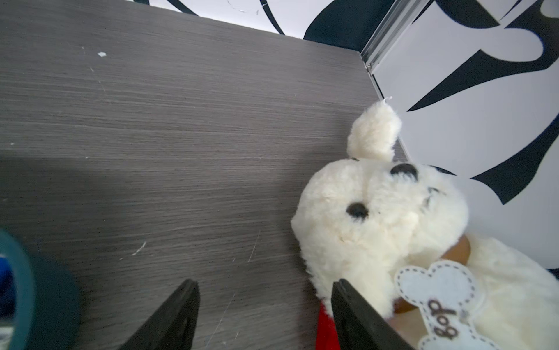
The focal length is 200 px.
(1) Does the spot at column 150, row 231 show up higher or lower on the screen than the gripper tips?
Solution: higher
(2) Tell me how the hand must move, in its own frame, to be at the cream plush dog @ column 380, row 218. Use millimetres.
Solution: 74 mm right, 5 mm up and 45 mm forward
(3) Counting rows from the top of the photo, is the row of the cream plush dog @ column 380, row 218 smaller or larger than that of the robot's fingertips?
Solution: smaller
